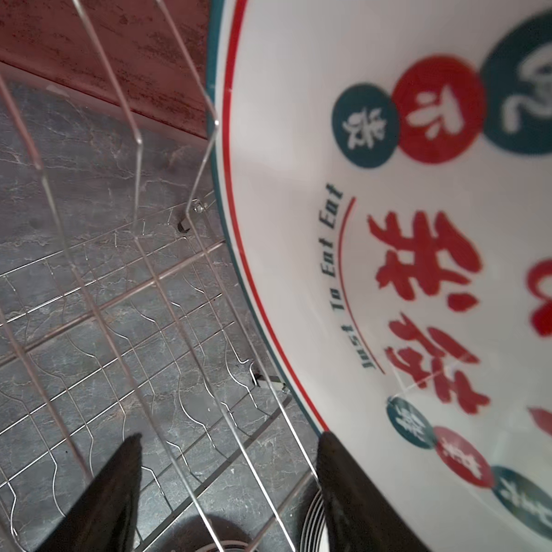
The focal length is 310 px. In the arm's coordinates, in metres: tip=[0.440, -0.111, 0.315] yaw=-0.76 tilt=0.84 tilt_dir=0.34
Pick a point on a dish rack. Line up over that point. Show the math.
Dish rack: at (102, 343)
Where the gripper would land: (105, 387)
Gap right in the image ~ -0.007 m
Gap up in the image ~ 0.046 m
Image right, in the arm's axes = (cos(yaw), sin(yaw)) = (cos(-0.76), sin(-0.76)) = (0.725, -0.689)
Image up, in the arm's axes = (-sin(yaw), cos(yaw)) = (0.689, 0.725)
Move = gap right * image right + gap up * image up = -0.007 * (0.725, -0.689) + 0.046 * (0.689, 0.725) = (0.027, 0.038) m
Goal = tip + move = (0.440, -0.111) + (0.027, 0.038) = (0.467, -0.073) m
Distance to move = sqrt(0.027**2 + 0.038**2) = 0.047 m
Lined up to begin with (within 0.02 m)? 0.047 >= 0.02, so no
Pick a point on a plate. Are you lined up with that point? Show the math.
Plate: at (443, 159)
Where the gripper would land: (105, 387)
Gap right in the image ~ 0.034 m
Gap up in the image ~ 0.072 m
Image right, in the arm's axes = (cos(yaw), sin(yaw)) = (cos(-0.76), sin(-0.76)) = (0.725, -0.689)
Image up, in the arm's axes = (-sin(yaw), cos(yaw)) = (0.689, 0.725)
Move = gap right * image right + gap up * image up = 0.034 * (0.725, -0.689) + 0.072 * (0.689, 0.725) = (0.074, 0.029) m
Goal = tip + move = (0.440, -0.111) + (0.074, 0.029) = (0.514, -0.082) m
Distance to move = sqrt(0.074**2 + 0.029**2) = 0.079 m
Lined up (within 0.02 m)? 0.079 >= 0.02, so no
